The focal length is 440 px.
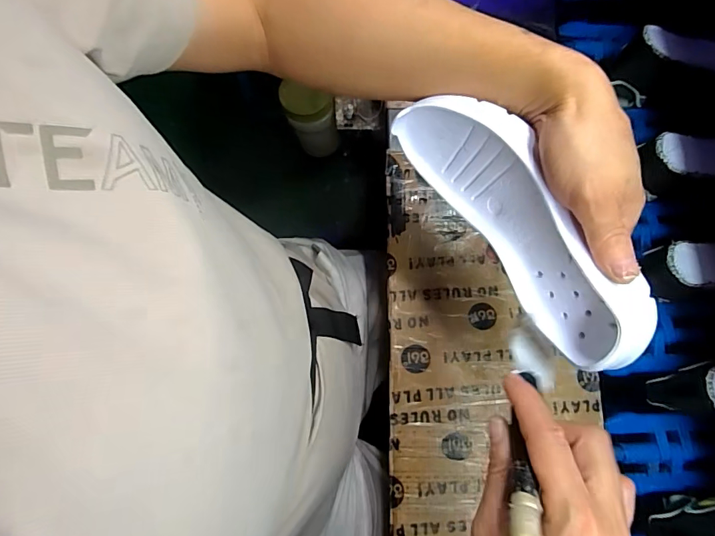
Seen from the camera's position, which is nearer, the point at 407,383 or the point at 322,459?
the point at 322,459

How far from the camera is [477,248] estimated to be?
0.53 metres

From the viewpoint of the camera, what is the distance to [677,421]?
1.715 feet

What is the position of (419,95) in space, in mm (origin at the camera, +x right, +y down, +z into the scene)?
(45, -123, 310)

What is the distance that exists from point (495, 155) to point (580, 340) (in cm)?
14.7

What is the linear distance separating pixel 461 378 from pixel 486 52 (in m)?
0.36

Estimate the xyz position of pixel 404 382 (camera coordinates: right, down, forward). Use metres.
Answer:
(0.056, 0.133, 0.510)

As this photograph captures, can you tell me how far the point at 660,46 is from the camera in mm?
524

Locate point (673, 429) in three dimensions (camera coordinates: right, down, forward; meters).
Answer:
(0.393, 0.201, 0.516)

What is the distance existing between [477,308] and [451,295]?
35 millimetres

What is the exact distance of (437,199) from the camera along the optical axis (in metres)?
0.55

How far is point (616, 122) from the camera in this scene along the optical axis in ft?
0.80

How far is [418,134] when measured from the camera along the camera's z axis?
332mm

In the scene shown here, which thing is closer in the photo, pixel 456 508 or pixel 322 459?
pixel 322 459

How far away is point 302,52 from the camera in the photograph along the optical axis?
31.9cm

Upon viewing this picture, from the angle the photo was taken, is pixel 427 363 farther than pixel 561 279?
Yes

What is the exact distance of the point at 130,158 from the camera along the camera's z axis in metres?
0.21

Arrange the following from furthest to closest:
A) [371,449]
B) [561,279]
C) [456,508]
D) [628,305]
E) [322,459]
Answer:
1. [371,449]
2. [456,508]
3. [322,459]
4. [561,279]
5. [628,305]

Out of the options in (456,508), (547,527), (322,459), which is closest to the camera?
(547,527)

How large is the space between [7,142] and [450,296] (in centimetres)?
43.0

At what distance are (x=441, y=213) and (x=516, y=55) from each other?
294 millimetres

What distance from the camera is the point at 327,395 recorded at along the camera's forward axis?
41.0 centimetres

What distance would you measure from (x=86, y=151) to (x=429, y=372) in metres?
0.41
